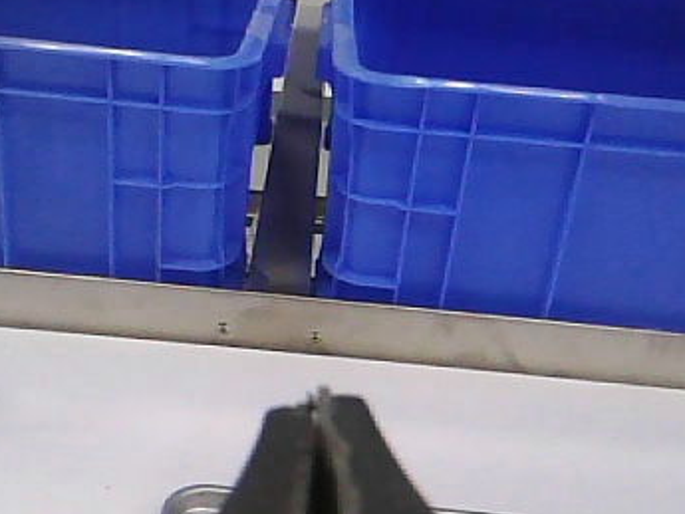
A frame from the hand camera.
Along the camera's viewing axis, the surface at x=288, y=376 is 0.569 meters out.
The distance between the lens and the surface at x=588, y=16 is 0.800 meters.
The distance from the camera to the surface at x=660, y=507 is 0.489 meters.
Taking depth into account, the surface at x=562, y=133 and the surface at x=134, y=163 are 0.240 meters apart.
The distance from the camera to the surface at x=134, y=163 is 0.554 meters.
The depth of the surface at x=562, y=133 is 0.536 meters.
